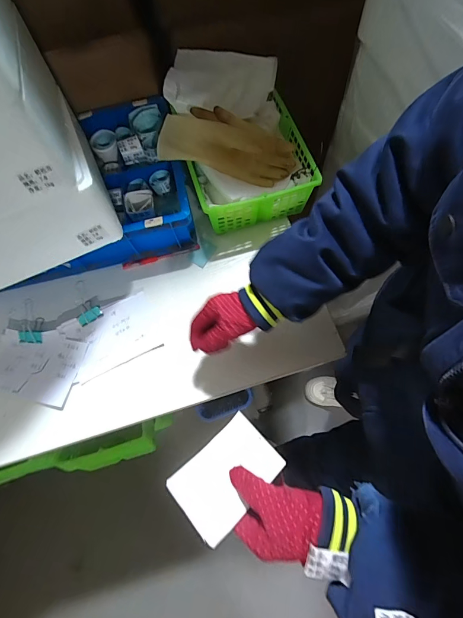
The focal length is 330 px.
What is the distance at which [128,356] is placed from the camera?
22.35 inches

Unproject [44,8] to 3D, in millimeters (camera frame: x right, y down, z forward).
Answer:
(-299, -482, 486)

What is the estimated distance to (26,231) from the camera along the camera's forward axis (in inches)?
16.98

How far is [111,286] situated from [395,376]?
483 mm

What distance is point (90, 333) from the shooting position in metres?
0.58

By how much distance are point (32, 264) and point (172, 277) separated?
223mm

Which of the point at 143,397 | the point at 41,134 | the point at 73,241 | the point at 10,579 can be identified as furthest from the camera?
the point at 10,579

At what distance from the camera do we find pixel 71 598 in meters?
1.12

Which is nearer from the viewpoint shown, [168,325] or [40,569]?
[168,325]

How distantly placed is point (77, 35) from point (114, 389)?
0.60m

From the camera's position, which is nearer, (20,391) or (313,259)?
(313,259)

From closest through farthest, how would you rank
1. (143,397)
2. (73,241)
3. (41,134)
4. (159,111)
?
(41,134)
(73,241)
(143,397)
(159,111)

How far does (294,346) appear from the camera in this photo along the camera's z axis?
55.5 cm

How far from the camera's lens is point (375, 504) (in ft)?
1.02

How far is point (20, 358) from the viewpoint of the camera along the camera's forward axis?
577 millimetres

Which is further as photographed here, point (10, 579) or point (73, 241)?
point (10, 579)

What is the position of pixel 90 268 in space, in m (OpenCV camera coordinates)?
(-0.264, -0.079, 0.618)

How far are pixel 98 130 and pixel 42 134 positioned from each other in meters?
0.36

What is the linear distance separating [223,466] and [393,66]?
1.989 ft

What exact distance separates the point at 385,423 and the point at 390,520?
16.4cm

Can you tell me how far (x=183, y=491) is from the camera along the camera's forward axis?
36.1cm

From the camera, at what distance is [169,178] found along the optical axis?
61.6 cm

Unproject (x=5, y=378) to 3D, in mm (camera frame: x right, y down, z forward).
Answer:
(-373, 110, 567)
